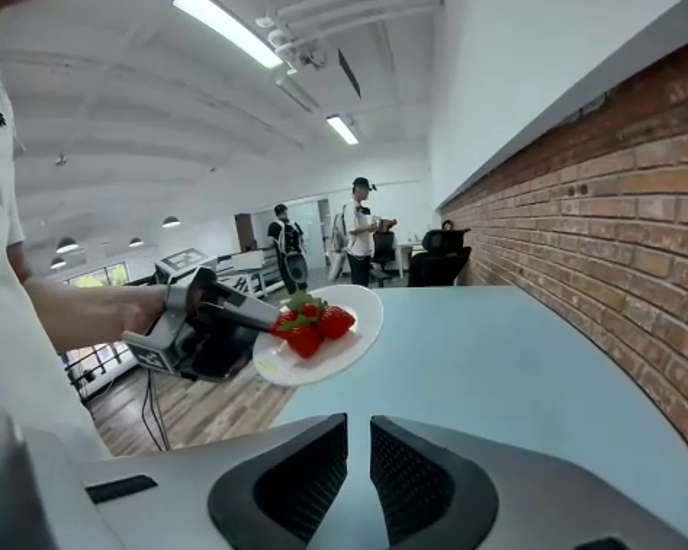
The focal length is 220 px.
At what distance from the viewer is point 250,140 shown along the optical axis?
14.631ft

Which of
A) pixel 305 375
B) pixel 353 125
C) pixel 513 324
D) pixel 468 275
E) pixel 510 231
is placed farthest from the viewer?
pixel 353 125

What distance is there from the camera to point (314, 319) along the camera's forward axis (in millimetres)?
204

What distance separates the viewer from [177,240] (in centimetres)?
532.7

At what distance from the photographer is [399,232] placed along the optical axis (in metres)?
4.690

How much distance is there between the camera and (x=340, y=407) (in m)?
0.384

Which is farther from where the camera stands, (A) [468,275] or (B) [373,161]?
(B) [373,161]

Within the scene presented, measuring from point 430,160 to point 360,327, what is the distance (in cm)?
484.0

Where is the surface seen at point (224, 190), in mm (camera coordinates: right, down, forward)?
(-3040, -2209, 5229)

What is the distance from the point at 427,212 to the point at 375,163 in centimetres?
154.6

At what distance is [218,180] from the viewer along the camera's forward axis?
5.140 meters

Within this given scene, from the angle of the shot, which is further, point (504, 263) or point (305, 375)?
point (504, 263)

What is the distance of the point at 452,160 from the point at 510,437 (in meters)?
2.311

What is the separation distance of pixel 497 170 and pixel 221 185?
5.951 metres

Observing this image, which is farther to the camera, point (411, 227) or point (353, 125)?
point (411, 227)

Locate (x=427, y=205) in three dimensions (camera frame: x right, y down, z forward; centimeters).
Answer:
(172.4, -149.7, 441.2)

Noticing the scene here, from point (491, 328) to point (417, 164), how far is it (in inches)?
181.75

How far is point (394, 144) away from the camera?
4.397 meters

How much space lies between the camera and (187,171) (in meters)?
4.681

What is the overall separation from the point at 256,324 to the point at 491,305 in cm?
87.4

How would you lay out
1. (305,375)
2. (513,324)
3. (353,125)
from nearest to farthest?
(305,375), (513,324), (353,125)

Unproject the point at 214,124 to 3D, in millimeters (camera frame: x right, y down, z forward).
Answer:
(-2299, -2747, 3335)

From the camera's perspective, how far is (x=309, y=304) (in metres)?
0.214
